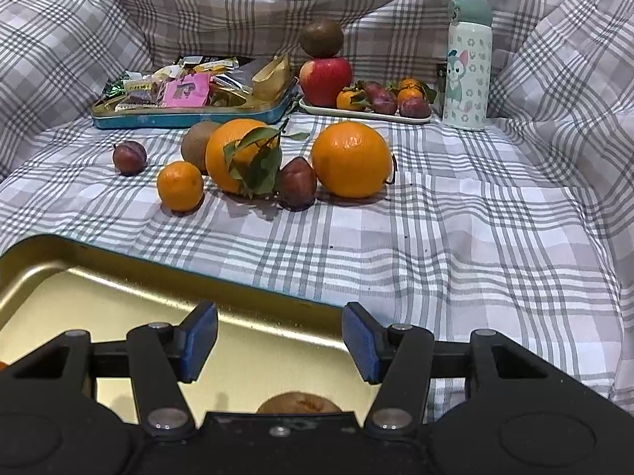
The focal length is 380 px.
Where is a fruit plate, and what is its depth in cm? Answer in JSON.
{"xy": [305, 108], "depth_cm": 51.8}
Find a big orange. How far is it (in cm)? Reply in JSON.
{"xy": [351, 158], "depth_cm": 31.4}
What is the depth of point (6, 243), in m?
0.311
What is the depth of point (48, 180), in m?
0.403
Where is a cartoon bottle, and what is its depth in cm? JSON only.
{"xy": [471, 13], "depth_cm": 41.3}
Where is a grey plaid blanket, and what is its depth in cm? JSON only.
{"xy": [539, 228], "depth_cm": 29.4}
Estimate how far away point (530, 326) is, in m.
0.216
